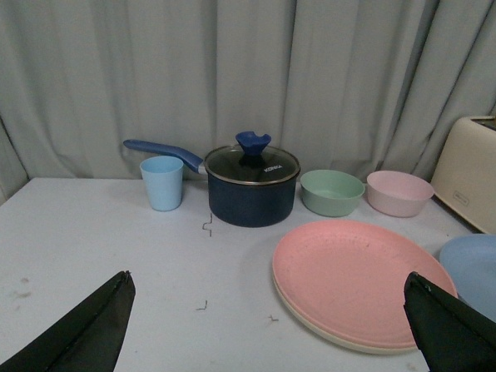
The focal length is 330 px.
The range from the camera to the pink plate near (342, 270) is 18.5 inches.
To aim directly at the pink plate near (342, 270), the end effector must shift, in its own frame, down.
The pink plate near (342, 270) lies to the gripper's right.
